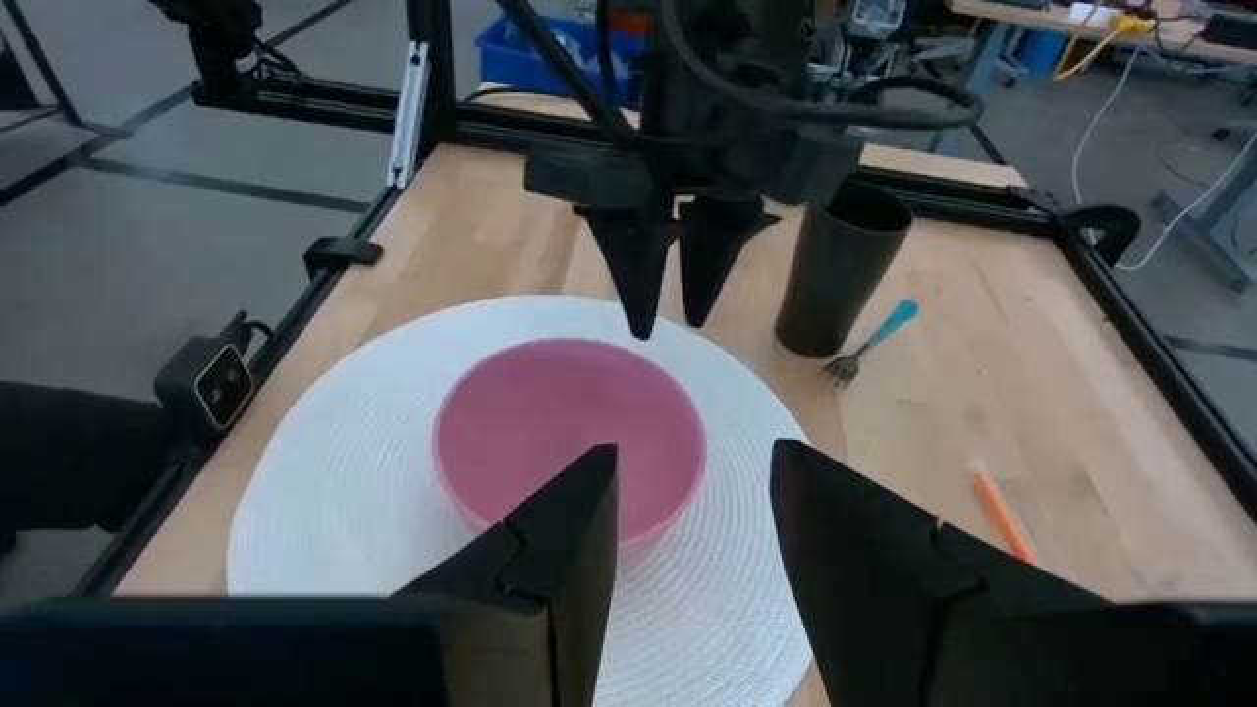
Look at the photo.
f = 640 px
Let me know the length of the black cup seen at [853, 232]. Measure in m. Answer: around 0.143 m
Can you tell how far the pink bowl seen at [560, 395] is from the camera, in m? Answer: The depth is 0.402 m.
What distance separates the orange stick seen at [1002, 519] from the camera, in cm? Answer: Somewhere near 42.7 cm.
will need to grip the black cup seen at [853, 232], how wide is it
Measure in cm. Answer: Roughly 6.6 cm.
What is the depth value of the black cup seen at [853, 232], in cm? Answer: The black cup seen at [853, 232] sits about 44.0 cm away.
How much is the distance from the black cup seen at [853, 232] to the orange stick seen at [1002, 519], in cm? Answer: Best guess: 22.0 cm.
